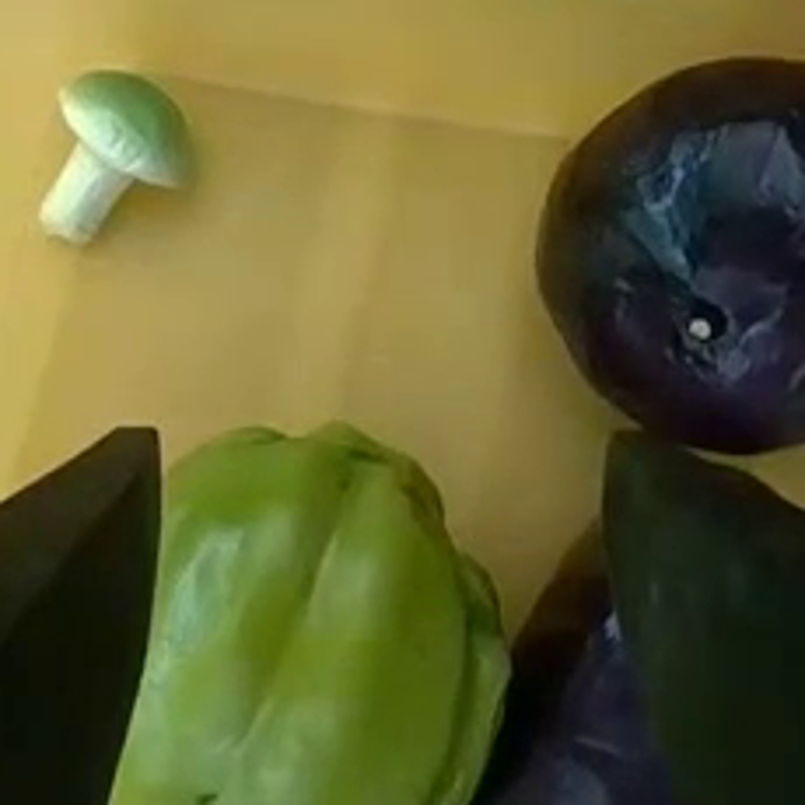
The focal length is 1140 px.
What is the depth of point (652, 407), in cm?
19.4
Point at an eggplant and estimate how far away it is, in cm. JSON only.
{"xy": [582, 771], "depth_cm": 18.2}
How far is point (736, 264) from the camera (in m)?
0.177
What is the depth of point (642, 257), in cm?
18.4
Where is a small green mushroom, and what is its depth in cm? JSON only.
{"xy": [113, 148], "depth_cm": 22.7}
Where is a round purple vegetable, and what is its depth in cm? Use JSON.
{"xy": [750, 253], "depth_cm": 17.7}
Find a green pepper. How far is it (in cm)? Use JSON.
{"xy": [299, 663], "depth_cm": 16.9}
